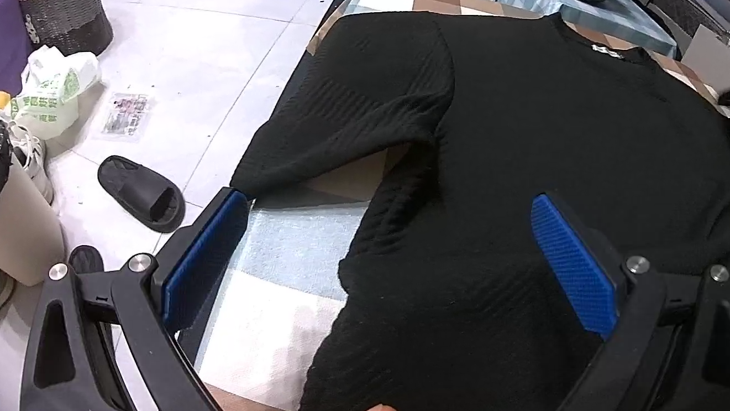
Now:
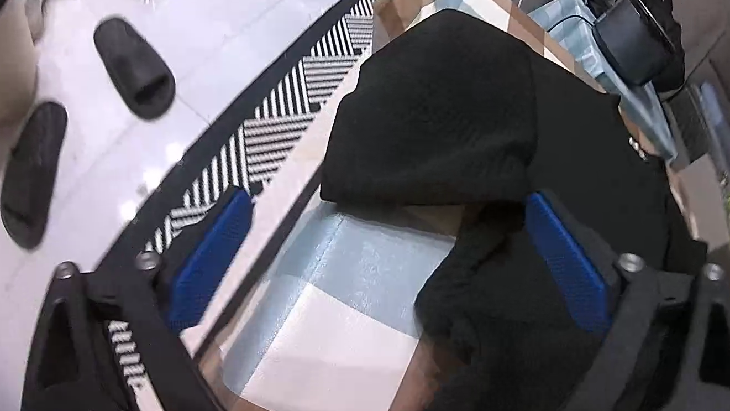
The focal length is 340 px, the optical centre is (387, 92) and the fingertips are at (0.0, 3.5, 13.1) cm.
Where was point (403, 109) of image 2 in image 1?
[303, 112]
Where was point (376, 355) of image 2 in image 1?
[316, 329]
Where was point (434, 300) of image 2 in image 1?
[361, 265]
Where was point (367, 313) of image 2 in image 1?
[298, 289]
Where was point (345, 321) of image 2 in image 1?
[278, 299]
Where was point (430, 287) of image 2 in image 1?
[354, 252]
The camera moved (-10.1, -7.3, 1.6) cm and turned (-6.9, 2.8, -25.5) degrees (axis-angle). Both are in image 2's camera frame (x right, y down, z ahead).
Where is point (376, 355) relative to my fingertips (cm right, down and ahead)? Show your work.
In image 1: (316, 329)
Lens distortion: too large to triangulate
Estimated depth ≈ 16.7 cm
Right of the camera ≈ -0.7 cm
Down from the camera ≈ 16.6 cm
Offset = (right, down, depth) − fingertips = (-0.7, 16.6, 16.7) − (0.0, 3.5, 13.1) = (-0.7, 13.1, 3.6) cm
Would the fingertips close on that exact spot? no
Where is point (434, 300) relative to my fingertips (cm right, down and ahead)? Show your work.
In image 1: (361, 265)
Lens distortion: too large to triangulate
Estimated depth ≈ 18.8 cm
Right of the camera ≈ 3.0 cm
Down from the camera ≈ 13.4 cm
Offset = (right, down, depth) − fingertips = (3.0, 13.4, 18.8) − (0.0, 3.5, 13.1) = (3.0, 9.9, 5.7) cm
Would the fingertips close on that exact spot? no
